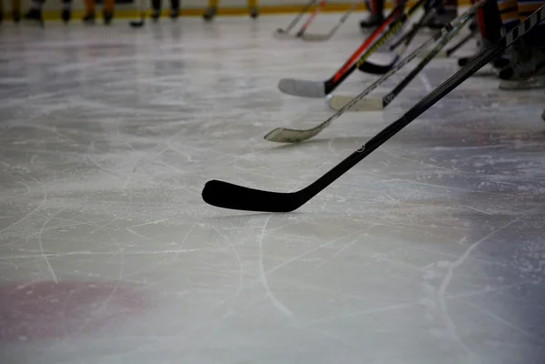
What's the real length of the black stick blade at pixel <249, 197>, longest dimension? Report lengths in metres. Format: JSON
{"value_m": 0.312}

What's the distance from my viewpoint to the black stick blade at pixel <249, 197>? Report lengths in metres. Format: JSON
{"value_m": 4.320}

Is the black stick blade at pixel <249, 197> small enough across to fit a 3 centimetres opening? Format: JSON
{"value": false}

